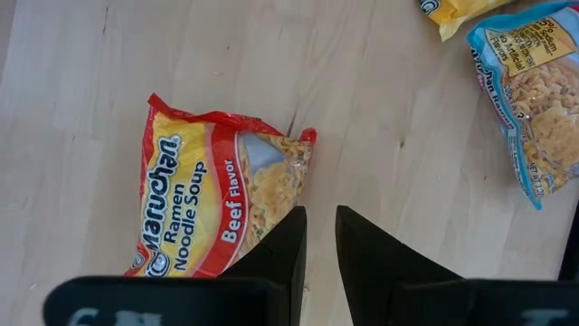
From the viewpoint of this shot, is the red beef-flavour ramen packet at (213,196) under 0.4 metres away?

yes

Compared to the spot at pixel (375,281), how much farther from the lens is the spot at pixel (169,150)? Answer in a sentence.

The camera's distance to the spot at pixel (169,150) is greater than its distance to the spot at pixel (375,281) by 0.121 metres.

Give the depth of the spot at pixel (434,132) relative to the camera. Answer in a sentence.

The estimated depth of the spot at pixel (434,132) from the camera is 0.230 metres.

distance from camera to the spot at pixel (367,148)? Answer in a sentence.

Seen from the camera, the spot at pixel (367,148) lies at a depth of 0.231 metres.

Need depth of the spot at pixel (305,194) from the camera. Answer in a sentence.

The spot at pixel (305,194) lies at roughly 0.234 metres from the camera.

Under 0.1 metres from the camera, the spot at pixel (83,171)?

no

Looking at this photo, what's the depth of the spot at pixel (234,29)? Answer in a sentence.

Along the camera's viewing axis, the spot at pixel (234,29) is 0.231 metres out.

